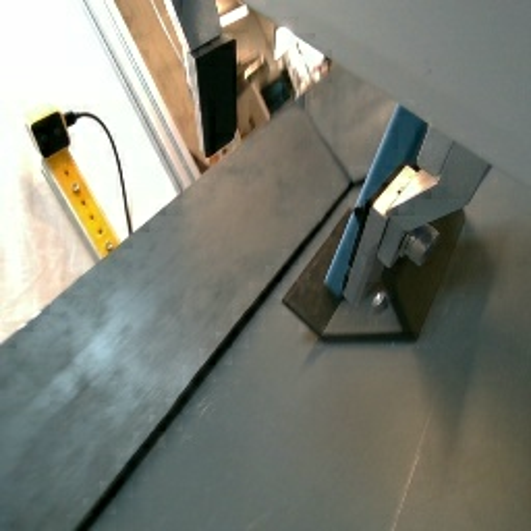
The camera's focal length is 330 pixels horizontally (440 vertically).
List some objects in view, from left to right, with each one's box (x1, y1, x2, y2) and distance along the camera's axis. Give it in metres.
1. small black camera: [29, 112, 71, 158], 0.452 m
2. yellow perforated bar: [44, 149, 120, 257], 0.483 m

